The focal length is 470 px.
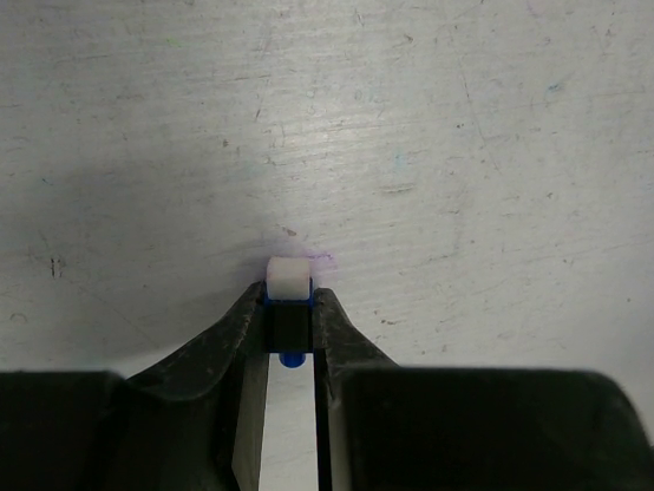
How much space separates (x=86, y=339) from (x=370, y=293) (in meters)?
0.093

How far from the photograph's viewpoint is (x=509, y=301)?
0.625ft

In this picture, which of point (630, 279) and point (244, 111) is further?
point (630, 279)

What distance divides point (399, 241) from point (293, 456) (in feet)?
0.345

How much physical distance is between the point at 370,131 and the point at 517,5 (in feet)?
0.177

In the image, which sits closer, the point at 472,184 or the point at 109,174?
the point at 109,174

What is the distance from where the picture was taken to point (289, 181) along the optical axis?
0.135 metres

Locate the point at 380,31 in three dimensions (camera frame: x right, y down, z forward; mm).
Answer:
(14, -57, 123)

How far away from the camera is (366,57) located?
0.125 m

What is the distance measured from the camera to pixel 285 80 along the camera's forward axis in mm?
121

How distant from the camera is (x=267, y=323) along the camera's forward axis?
0.428 feet

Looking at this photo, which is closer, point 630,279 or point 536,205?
point 536,205

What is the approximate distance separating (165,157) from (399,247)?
0.081 metres

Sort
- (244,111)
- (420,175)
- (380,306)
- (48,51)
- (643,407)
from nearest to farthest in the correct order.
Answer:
(48,51) → (244,111) → (420,175) → (380,306) → (643,407)

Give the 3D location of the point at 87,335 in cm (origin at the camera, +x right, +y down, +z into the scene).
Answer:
(-7.3, 2.7, 13.7)

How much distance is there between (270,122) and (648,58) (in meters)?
0.127

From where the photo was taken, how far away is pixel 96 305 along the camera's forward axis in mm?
134

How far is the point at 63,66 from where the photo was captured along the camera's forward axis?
10.3 centimetres

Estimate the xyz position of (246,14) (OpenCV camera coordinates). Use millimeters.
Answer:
(-20, -56, 110)

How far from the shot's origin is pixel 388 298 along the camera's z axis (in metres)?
0.169

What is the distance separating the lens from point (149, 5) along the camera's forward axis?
103 mm

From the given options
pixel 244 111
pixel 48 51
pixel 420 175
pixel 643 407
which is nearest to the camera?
pixel 48 51

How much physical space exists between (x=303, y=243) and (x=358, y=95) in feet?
0.156
